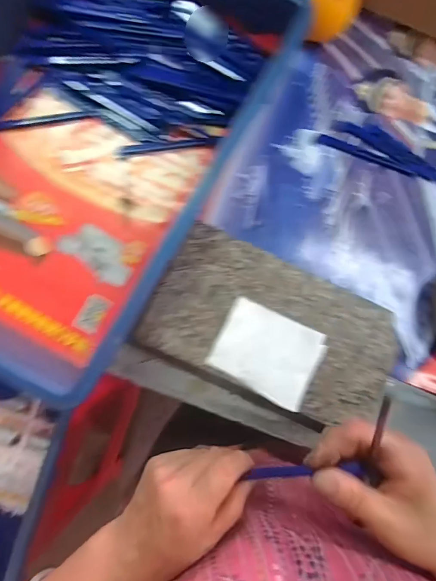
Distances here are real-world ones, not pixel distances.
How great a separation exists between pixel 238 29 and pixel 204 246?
0.25m

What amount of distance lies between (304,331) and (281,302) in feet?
0.12

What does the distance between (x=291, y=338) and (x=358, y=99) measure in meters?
0.29

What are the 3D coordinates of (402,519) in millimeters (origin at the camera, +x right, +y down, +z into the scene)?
(117, 145, 209)

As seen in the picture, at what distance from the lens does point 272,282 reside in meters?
0.33

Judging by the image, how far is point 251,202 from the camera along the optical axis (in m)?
0.36

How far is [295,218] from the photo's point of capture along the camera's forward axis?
366mm

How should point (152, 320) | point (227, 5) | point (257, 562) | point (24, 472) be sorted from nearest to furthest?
point (257, 562)
point (152, 320)
point (227, 5)
point (24, 472)

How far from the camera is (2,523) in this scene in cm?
46.3

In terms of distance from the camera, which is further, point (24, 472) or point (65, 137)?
point (24, 472)

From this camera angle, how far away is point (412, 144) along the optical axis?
383mm

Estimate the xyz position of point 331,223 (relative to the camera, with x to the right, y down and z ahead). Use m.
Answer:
(0.125, -0.074, 0.366)

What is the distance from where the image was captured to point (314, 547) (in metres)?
0.25

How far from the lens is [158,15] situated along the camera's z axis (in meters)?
0.35

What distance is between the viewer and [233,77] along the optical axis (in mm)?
352

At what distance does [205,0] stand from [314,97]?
0.16 m

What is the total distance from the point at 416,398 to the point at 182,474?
10.17 inches

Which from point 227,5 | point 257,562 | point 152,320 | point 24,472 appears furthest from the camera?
point 24,472

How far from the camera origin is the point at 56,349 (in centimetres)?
32.6

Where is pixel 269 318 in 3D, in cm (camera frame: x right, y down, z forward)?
(5.0, 2.8, 32.4)

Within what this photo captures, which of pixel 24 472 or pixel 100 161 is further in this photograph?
pixel 24 472

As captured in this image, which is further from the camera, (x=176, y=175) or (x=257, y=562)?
(x=176, y=175)
